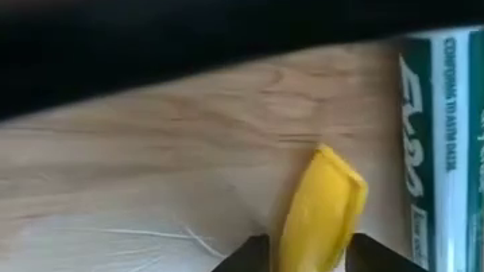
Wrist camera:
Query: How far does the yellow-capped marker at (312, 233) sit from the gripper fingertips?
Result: 1.2 cm
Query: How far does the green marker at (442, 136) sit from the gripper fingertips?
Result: 4.3 cm
